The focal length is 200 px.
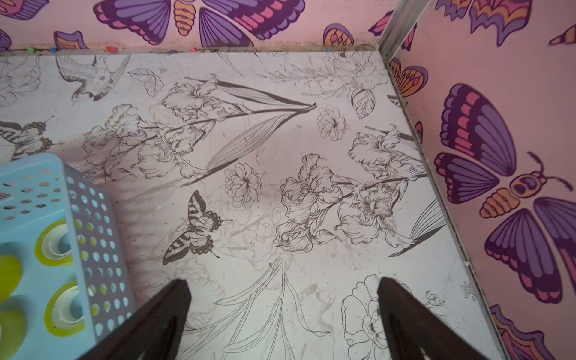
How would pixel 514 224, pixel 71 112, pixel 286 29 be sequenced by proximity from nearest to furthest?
1. pixel 514 224
2. pixel 71 112
3. pixel 286 29

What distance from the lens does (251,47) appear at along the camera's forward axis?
0.408m

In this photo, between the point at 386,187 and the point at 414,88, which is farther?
the point at 414,88

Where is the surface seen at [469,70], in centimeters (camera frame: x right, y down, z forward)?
(27.9, -14.8, 30.1)

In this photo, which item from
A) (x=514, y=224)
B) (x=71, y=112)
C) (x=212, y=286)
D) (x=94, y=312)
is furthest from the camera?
(x=71, y=112)

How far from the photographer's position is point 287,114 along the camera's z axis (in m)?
0.341

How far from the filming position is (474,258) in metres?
0.318

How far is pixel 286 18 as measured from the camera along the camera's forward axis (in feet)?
1.221

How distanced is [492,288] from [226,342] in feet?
1.240

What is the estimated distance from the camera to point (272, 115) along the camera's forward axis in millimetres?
337

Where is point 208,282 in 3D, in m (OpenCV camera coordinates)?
(-0.090, 0.118, 0.244)

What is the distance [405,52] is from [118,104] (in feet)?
1.745

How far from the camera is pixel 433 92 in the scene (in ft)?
1.182

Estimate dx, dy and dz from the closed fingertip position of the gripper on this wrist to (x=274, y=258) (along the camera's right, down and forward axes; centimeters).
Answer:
(-1.1, 4.7, 16.6)

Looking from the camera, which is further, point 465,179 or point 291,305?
point 465,179

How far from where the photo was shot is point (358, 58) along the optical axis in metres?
0.401

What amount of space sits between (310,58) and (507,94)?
29.4 centimetres

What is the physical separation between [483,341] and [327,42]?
0.511 metres

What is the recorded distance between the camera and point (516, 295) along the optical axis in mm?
271

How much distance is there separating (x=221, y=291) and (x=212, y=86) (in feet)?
0.967

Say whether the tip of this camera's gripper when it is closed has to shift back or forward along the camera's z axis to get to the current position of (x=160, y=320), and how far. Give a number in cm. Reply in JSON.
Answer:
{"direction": "back", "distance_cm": 1.9}

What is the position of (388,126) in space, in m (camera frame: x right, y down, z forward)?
(0.184, -0.083, 0.352)

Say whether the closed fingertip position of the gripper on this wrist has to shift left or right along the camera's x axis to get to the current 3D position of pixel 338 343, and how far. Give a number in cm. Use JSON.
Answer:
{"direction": "right", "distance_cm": 6.5}

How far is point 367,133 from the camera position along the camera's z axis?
343 mm

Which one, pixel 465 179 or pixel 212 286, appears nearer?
pixel 212 286

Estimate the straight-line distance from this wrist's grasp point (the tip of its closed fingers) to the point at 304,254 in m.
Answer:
0.179

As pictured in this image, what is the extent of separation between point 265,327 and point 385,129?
33.3cm
